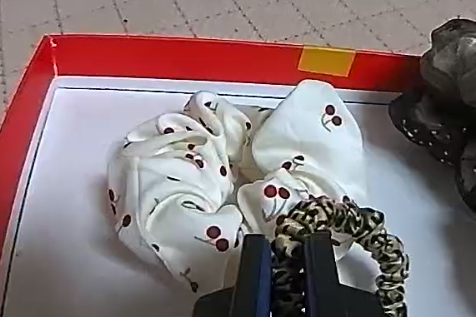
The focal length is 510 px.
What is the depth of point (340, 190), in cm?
15.7
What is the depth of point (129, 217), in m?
0.147
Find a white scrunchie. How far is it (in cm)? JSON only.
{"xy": [197, 178], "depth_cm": 15.2}
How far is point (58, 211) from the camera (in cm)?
17.2
